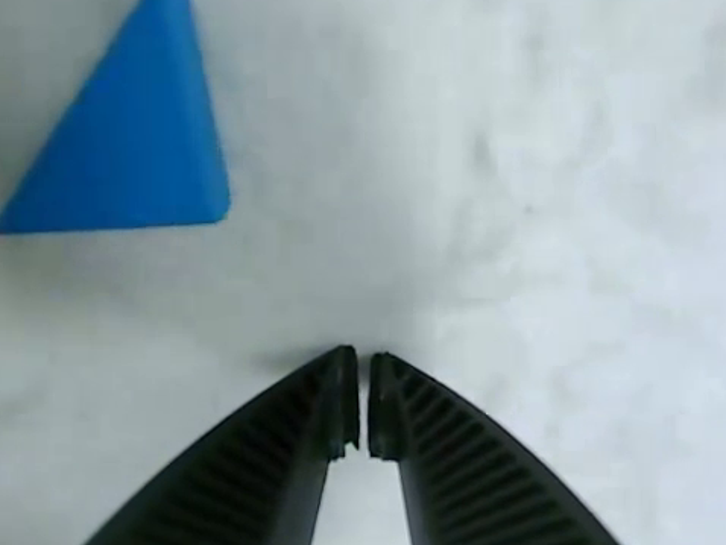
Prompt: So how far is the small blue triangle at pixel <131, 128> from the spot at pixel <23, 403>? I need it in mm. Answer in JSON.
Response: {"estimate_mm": 70}

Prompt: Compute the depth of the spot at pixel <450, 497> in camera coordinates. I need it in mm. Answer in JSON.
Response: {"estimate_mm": 95}

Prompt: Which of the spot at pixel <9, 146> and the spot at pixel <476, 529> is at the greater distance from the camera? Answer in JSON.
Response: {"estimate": "spot at pixel <9, 146>"}

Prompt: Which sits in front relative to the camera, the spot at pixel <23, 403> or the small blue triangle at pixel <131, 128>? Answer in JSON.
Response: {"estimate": "small blue triangle at pixel <131, 128>"}

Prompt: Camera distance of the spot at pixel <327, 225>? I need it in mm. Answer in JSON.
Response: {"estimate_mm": 127}

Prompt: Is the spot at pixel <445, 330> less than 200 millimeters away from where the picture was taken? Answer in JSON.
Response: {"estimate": true}

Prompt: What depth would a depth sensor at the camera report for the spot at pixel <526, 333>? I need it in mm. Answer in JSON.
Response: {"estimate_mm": 134}

